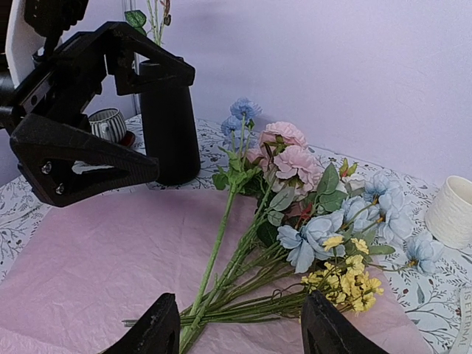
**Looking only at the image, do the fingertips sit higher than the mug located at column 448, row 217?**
no

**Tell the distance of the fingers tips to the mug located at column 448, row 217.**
roughly 37.6 cm

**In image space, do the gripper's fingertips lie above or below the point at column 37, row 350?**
above

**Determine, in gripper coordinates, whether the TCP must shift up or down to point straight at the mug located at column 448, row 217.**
down

